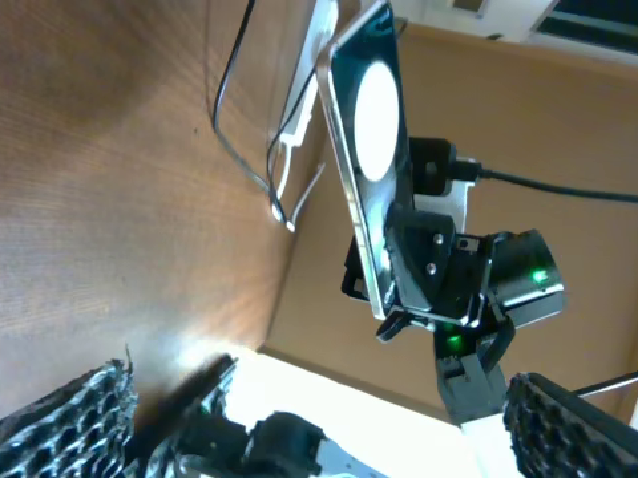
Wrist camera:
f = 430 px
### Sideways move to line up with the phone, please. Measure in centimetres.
Right by 1.3 cm

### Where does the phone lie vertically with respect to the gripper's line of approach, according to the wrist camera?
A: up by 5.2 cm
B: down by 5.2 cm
A

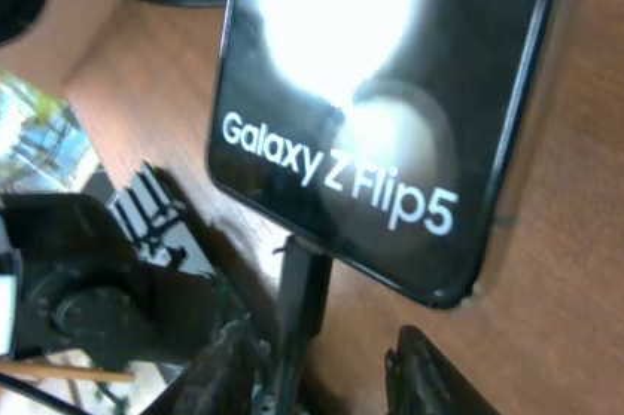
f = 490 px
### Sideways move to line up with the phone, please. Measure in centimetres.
Right by 1.1 cm

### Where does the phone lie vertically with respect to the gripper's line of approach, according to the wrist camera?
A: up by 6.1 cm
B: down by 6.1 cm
A

